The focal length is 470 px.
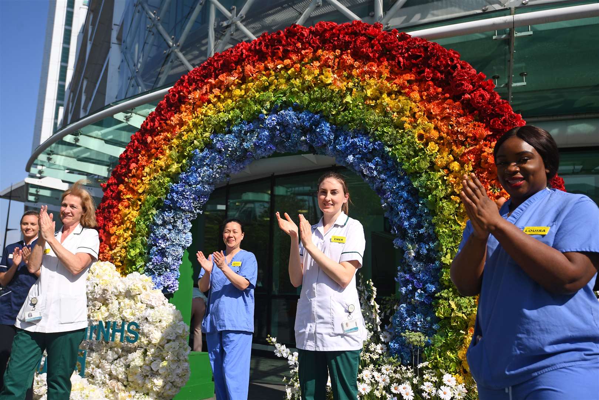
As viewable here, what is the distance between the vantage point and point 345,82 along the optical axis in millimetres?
4449

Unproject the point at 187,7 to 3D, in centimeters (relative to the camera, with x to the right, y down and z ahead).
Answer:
(-262, -448, 1099)

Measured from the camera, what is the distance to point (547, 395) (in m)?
1.52

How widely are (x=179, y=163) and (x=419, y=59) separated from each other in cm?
276

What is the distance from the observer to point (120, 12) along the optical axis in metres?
18.2

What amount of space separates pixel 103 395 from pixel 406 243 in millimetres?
3292

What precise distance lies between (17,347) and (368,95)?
3574mm

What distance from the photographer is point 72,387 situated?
459cm

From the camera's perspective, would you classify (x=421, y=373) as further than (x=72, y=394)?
No

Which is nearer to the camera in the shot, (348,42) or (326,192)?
(326,192)

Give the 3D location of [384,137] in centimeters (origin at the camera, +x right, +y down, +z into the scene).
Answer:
(76, -55, 420)

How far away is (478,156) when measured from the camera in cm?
392

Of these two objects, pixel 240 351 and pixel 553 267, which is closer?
pixel 553 267

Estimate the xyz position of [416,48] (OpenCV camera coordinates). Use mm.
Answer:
(1063, -1378, 4285)

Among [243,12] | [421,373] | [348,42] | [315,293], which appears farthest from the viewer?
[243,12]

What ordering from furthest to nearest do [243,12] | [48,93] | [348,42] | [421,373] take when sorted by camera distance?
1. [48,93]
2. [243,12]
3. [348,42]
4. [421,373]

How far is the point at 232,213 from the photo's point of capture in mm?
10516

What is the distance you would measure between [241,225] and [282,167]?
4015 mm

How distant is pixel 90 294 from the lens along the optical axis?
4961 millimetres

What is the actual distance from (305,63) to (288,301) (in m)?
5.66

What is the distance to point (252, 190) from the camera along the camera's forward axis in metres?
10.3

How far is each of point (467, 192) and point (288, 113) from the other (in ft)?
10.1

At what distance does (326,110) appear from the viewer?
14.6 ft
